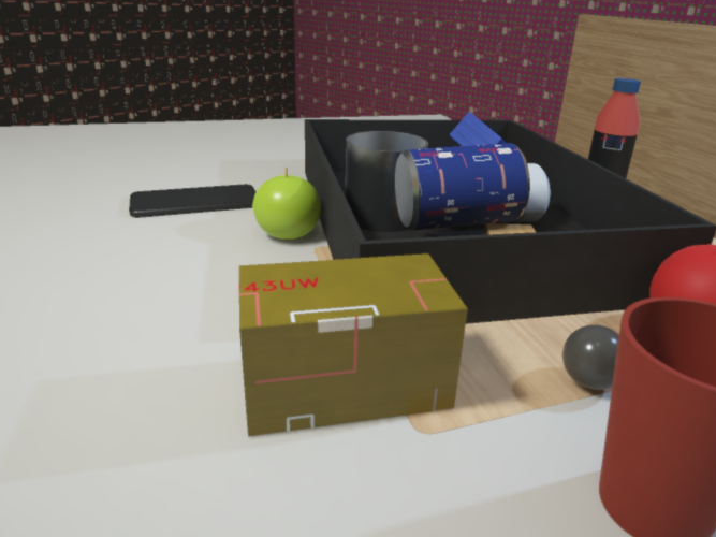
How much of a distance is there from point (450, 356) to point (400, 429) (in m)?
0.053

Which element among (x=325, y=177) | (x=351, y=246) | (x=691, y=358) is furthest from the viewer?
(x=325, y=177)

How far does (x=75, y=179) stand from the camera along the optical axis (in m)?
0.710

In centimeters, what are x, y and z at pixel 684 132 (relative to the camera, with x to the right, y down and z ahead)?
(59.9, -24.9, 96.8)

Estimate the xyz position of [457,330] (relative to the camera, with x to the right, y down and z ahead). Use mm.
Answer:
(58, 36, 315)

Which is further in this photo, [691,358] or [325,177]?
[325,177]

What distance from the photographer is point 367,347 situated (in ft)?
1.010

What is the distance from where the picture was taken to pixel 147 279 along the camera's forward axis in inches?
19.05

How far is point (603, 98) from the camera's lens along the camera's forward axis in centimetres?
114.4

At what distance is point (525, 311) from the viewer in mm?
438

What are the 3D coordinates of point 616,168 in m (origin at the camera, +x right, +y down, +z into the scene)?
(0.324, -0.125, 0.666)

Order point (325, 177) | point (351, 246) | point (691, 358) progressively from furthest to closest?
point (325, 177)
point (351, 246)
point (691, 358)

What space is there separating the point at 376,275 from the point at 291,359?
0.252ft

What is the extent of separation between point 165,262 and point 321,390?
263mm

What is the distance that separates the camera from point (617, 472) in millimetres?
261

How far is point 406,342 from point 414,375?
26mm

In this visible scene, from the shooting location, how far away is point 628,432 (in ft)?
0.808

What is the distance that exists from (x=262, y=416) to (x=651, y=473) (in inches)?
7.89

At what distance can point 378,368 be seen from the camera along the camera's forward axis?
316 mm

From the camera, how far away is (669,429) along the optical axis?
0.739ft

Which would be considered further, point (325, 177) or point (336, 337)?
point (325, 177)

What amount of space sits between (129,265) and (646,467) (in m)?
0.438
